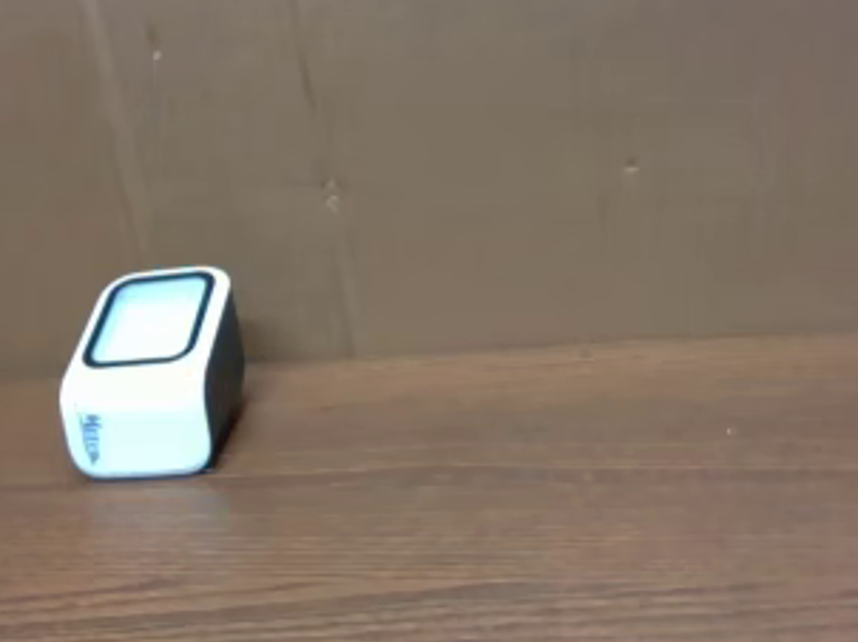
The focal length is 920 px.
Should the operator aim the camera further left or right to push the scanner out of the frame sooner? Right.
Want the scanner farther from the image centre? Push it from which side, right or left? Right.
